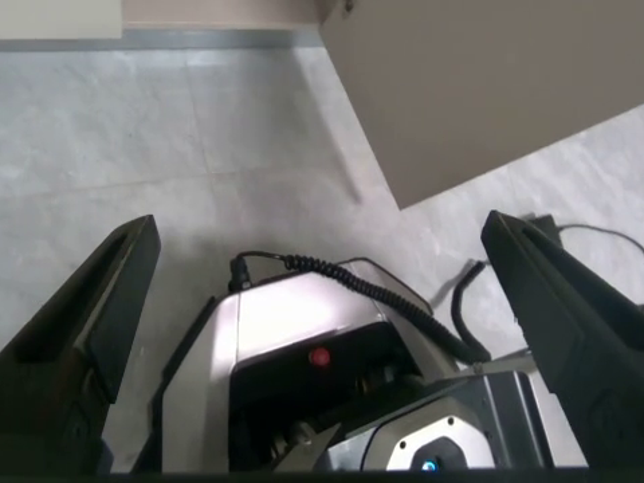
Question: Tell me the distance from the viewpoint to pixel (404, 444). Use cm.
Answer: 39.0 centimeters

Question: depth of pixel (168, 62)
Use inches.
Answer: 32.0 inches

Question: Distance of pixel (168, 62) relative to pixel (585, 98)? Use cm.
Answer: 68.6 centimeters

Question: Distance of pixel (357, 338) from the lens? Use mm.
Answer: 604 millimeters

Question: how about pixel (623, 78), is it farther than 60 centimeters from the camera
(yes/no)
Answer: no

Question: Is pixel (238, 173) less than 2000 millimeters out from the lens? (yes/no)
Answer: yes

